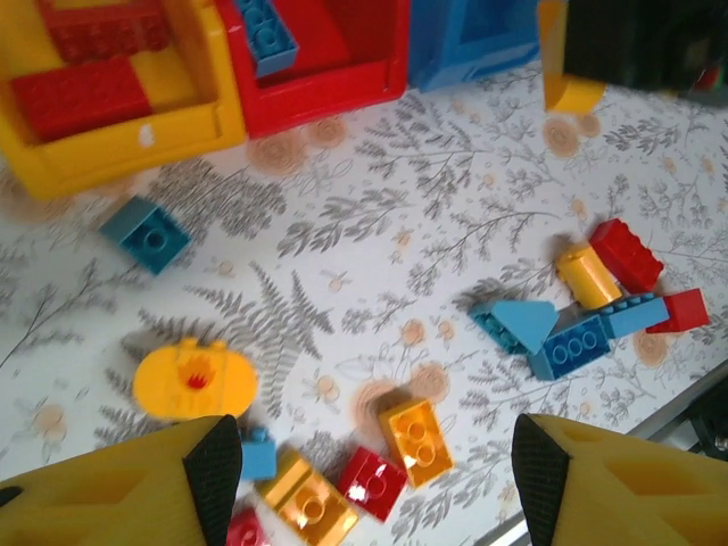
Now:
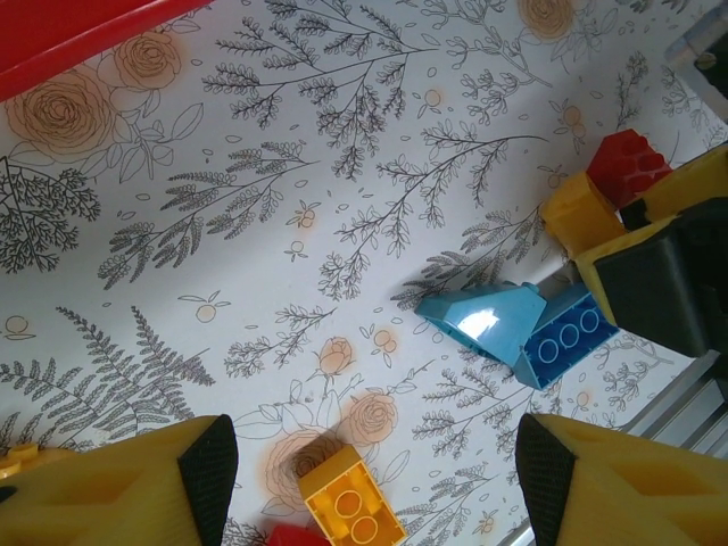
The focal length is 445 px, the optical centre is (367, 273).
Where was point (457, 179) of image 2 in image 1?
[500, 232]
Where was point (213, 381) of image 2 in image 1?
[333, 331]
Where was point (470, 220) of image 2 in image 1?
[507, 260]
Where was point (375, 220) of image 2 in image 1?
[446, 248]
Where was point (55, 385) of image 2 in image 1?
[238, 311]
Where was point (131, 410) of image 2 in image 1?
[279, 338]
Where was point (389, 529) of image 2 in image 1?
[442, 459]
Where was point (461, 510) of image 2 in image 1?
[490, 474]
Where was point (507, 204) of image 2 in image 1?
[533, 255]
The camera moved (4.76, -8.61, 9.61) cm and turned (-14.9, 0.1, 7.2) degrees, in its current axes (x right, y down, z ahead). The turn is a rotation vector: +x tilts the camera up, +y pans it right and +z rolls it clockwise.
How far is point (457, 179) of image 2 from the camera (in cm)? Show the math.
Match in image 1: (500, 232)
Lens distortion: small
Corrected for the turn = (500, 232) rotated by (14.9, -0.1, -7.2) degrees = (494, 92)
Shift in y = 92 - 179 = -87 px
Pixels from centre = 92 - 273 = -181 px
Depth = (focal length * move down - pixels from centre * move ahead) / shift = (445 * (-8.61) - (-181) * 9.61) / (-87) = (-3831.45 - (-1739.41)) / (-87) = -2092.04 / (-87) = 24.0 cm
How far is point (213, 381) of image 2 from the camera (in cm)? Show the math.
Match in image 1: (333, 331)
Lens distortion: small
Corrected for the turn = (333, 331) rotated by (14.9, -0.1, -7.2) degrees = (332, 219)
Shift in y = 219 - 381 = -162 px
Pixels from centre = 219 - 273 = -54 px
Depth = (focal length * move down - pixels from centre * move ahead) / shift = (445 * (-8.61) - (-54) * 9.61) / (-162) = (-3831.45 - (-518.94)) / (-162) = -3312.51 / (-162) = 20.4 cm
